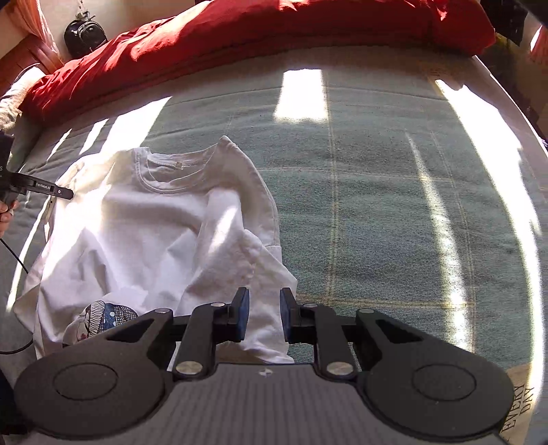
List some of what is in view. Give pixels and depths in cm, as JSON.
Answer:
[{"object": "red duvet", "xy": [240, 38], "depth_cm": 47.0}, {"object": "white T-shirt", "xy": [147, 233], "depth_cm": 27.8}, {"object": "grey-green bed cover", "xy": [377, 212], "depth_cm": 26.0}]

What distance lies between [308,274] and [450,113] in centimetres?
36.9

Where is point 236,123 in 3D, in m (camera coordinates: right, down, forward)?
(-0.047, -0.180, 0.379)

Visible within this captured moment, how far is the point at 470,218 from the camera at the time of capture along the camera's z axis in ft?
0.75

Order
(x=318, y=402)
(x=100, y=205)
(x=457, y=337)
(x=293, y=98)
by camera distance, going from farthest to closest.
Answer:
(x=293, y=98)
(x=100, y=205)
(x=457, y=337)
(x=318, y=402)

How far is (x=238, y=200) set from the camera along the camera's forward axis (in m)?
0.25

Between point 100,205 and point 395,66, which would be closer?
point 100,205

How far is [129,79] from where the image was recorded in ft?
1.87

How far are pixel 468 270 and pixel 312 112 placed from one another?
0.31 metres

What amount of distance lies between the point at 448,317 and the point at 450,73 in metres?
0.52

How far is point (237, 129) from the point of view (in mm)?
372

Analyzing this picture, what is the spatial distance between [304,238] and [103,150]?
0.51 meters

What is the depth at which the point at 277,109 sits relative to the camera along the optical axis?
37.4 cm

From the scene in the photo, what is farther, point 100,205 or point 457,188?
point 100,205

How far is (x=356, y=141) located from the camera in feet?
1.02

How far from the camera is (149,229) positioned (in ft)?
0.92

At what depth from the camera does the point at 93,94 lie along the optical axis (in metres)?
0.61

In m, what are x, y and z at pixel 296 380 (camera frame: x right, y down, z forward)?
(0.007, 0.035, 0.054)
